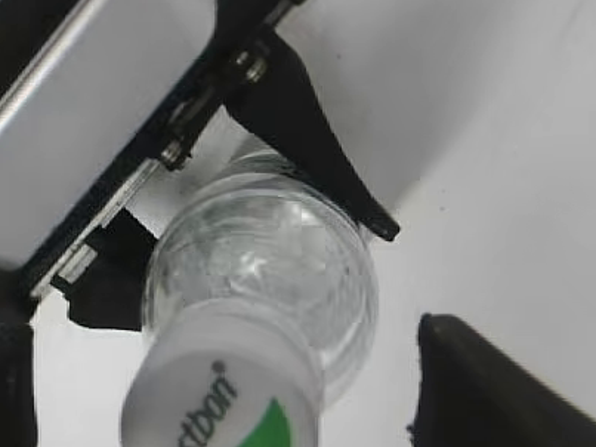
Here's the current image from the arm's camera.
Camera-to-pixel (485,43) range?
Options: 26.3 cm | 16.1 cm | 9.8 cm | 6.0 cm
26.3 cm
I'd like to know the distance between pixel (485,43) and pixel (314,202).
Options: 23.0 cm | 11.5 cm
11.5 cm
Looking at this photo, what's the depth of pixel (314,202)?
Options: 18.4 cm | 11.1 cm
18.4 cm
Which of pixel (52,82) and pixel (368,157) is the camera farther from?
Options: pixel (368,157) | pixel (52,82)
pixel (368,157)
How far is pixel (395,323) located from pixel (52,82)?
Options: 19.6 cm | 11.9 cm
19.6 cm
Which is at a greater distance from the camera, pixel (166,181) or pixel (105,128)?
Options: pixel (105,128) | pixel (166,181)
pixel (166,181)
For this image, determine the depth of pixel (395,323).
Options: 18.8 cm | 12.3 cm | 28.8 cm
28.8 cm
